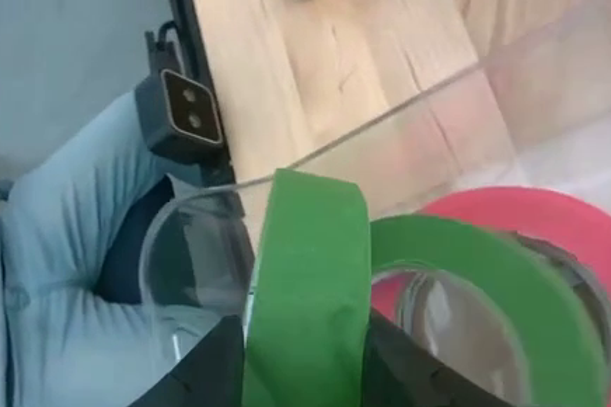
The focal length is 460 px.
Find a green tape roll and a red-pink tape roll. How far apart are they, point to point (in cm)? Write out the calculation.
Green tape roll: pixel (309, 306), depth ≈ 9.3 cm
Red-pink tape roll: pixel (538, 212), depth ≈ 17.6 cm
Offset in the image plane ≈ 10.6 cm
Depth offset = 17.6 - 9.3 = 8.3 cm
Straight-line distance = √(offset in the image plane² + depth offset²) = √(10.6² + 8.3²) = 13.5 cm
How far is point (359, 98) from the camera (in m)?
0.253
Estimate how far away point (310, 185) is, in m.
0.110
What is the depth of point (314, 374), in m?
0.089
